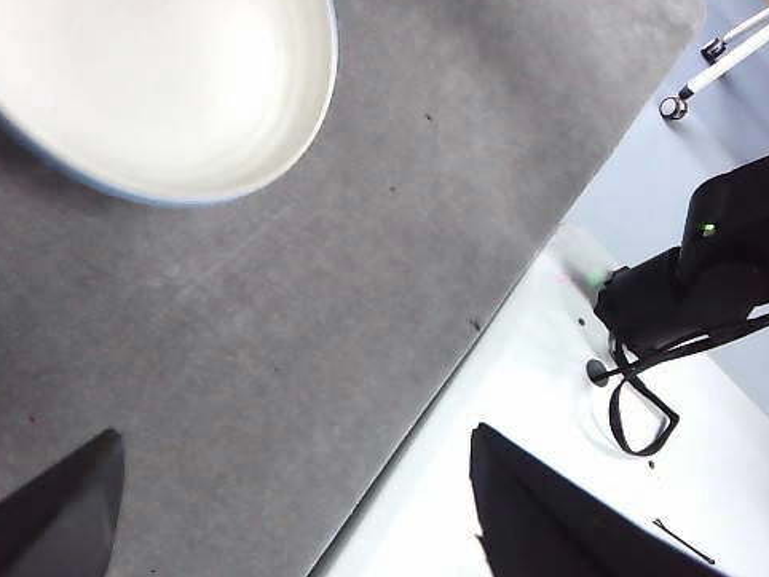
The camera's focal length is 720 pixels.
With x increasing rightward, is the step dx from the image centre to the white plate near x=122, y=35 positive?
no

A gripper heading camera-right to come level with the green light near x=709, y=230 halts here. Which error is this, stopped short or overshot?
stopped short

